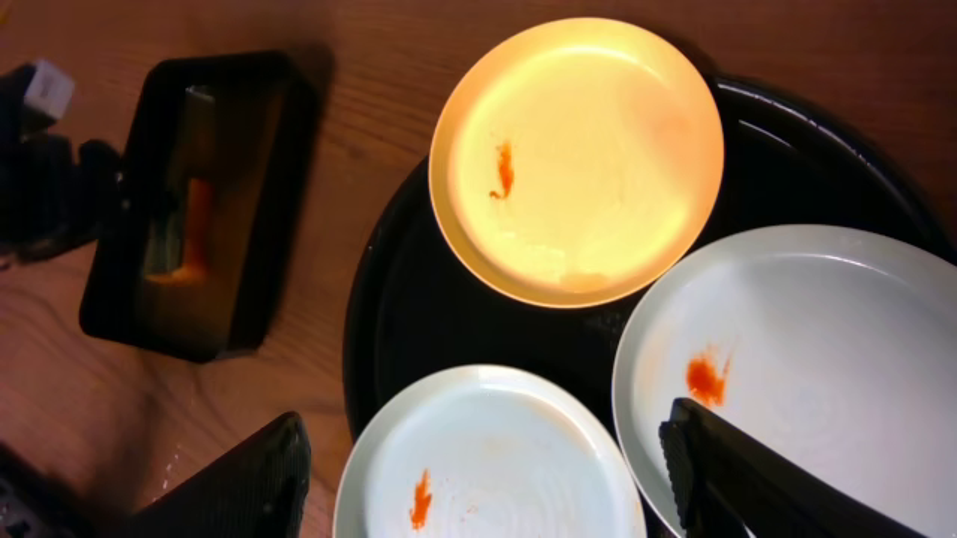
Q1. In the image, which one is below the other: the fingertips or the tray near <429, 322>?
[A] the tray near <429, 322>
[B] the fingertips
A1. B

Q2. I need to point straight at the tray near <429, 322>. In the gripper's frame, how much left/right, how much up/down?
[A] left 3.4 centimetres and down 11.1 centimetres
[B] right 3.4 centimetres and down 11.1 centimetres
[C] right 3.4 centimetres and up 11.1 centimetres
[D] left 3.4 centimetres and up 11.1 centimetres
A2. A

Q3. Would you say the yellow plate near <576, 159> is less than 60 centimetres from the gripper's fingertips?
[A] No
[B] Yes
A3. B

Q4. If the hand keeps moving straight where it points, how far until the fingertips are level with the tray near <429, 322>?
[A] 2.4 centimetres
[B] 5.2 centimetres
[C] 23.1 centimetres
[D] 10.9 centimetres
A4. C

